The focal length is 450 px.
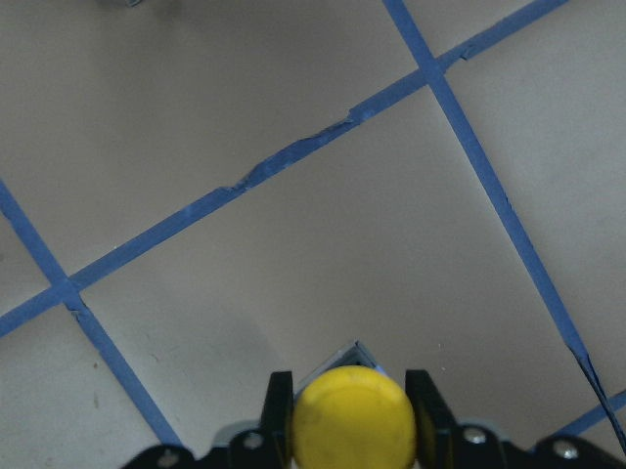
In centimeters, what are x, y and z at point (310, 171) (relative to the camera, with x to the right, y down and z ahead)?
(-0.3, -3.6, 25.6)

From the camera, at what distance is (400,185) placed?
10.26 inches

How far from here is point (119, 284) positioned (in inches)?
10.04

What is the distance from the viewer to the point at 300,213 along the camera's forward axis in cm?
25.8

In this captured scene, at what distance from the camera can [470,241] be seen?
267 mm

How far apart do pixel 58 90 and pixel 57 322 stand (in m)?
0.127

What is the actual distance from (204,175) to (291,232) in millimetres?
58

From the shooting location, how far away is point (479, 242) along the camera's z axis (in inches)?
10.54

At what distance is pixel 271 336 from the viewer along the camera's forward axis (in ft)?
0.868

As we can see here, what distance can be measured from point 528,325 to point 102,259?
252mm

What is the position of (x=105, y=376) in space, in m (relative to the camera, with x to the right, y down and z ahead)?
(-0.120, 0.082, 0.260)

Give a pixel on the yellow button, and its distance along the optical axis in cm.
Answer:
(352,419), 13.4 cm

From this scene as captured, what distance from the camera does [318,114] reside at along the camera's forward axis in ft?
0.829

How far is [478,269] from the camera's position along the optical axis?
0.269 metres

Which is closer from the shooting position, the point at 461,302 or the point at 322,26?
the point at 322,26

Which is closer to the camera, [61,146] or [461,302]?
[61,146]

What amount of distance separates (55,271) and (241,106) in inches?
5.40
